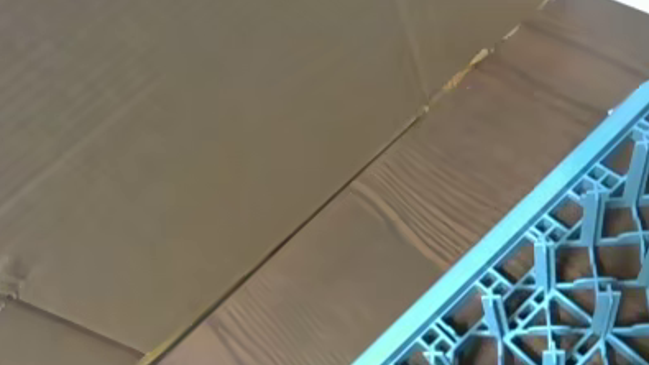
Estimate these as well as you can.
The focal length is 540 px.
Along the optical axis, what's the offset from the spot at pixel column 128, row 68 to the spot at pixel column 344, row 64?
4.2 inches
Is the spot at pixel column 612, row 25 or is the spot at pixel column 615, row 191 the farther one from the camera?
The spot at pixel column 612, row 25
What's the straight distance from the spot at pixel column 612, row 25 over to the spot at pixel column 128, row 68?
18.7 inches
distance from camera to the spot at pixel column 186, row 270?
19.1 inches
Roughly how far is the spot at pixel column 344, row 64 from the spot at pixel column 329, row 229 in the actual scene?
6.3 inches
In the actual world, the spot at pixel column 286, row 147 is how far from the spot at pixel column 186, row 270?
5.6 inches
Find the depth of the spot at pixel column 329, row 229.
20.9 inches
